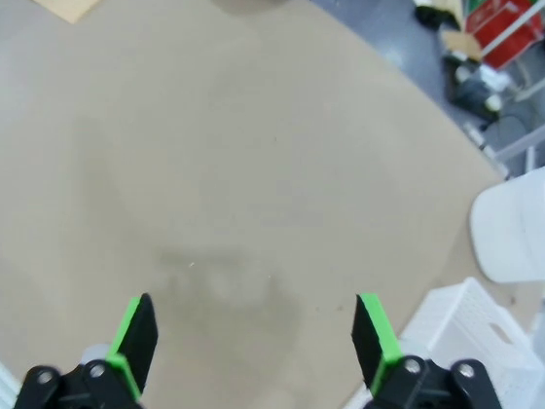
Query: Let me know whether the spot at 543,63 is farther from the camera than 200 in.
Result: no
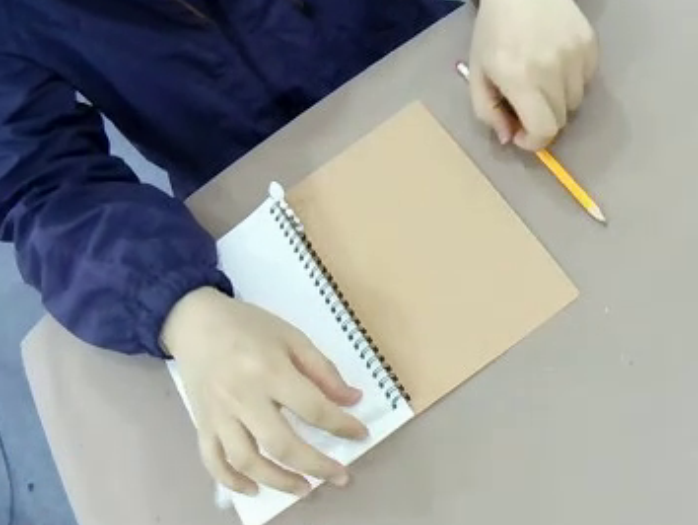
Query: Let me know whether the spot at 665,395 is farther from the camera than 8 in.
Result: yes
